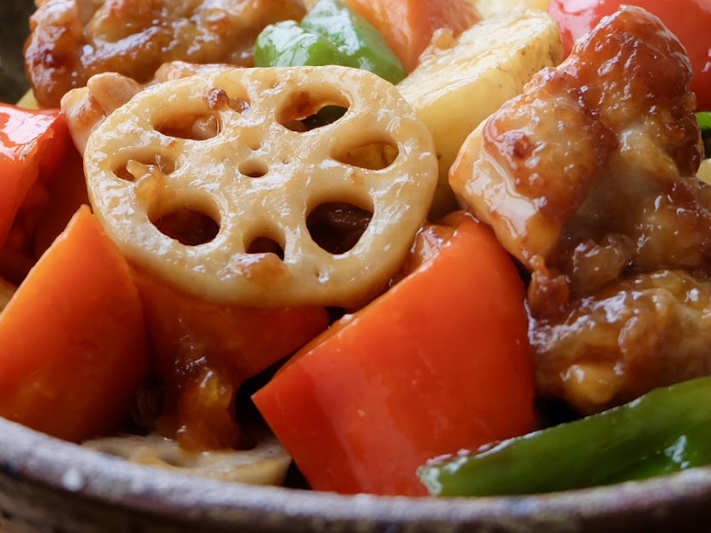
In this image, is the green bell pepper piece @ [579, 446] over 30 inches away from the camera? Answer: no
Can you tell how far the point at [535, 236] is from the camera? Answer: approximately 12.6 inches
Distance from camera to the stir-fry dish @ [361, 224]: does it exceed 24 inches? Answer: no
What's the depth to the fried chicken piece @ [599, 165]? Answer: approximately 12.8 inches
